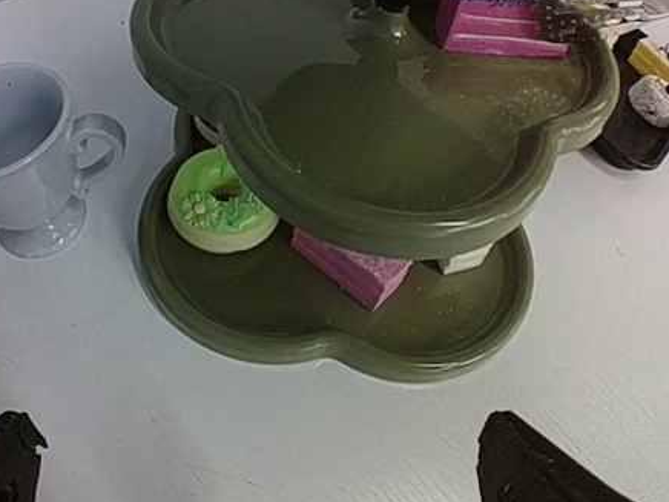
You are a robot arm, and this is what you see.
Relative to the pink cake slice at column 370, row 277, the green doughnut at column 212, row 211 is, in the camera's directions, 0.087 metres to the left, 0.035 metres up and 0.024 metres forward.
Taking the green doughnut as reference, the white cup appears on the left side in the photo.
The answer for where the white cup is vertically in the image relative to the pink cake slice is up.
